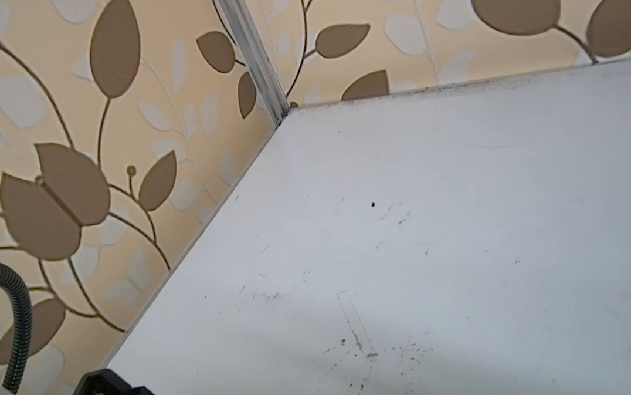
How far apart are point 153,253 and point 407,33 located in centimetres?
53.3

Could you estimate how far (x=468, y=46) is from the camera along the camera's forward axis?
26.28 inches

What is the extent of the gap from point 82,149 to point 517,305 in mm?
557

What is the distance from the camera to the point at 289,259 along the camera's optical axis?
20.57 inches

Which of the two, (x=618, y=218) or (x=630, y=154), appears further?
(x=630, y=154)

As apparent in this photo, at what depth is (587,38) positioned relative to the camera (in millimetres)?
608

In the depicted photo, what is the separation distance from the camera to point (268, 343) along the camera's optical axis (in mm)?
436

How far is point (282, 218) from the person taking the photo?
59.1 cm

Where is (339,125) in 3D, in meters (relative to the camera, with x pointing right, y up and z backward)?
(0.035, 0.114, -0.726)

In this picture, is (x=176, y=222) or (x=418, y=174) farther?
(x=176, y=222)

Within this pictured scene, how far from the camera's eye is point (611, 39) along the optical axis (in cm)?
59.9

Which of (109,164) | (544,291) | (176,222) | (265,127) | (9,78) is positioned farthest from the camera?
(265,127)

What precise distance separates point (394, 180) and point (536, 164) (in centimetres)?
15.2

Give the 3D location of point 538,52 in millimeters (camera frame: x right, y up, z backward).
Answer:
(297, 184, -639)

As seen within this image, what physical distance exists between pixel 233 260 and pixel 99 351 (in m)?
0.26

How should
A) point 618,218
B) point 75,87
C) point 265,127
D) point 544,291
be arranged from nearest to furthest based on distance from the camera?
1. point 544,291
2. point 618,218
3. point 75,87
4. point 265,127

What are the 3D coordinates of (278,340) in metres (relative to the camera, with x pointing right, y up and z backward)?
(-0.043, -0.151, -0.435)

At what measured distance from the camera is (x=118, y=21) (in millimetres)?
580

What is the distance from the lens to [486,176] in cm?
51.4

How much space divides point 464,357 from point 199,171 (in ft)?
1.74

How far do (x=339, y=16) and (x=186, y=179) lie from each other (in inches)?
14.58

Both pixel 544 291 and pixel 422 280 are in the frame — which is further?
pixel 422 280

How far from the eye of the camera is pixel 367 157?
62.7 centimetres
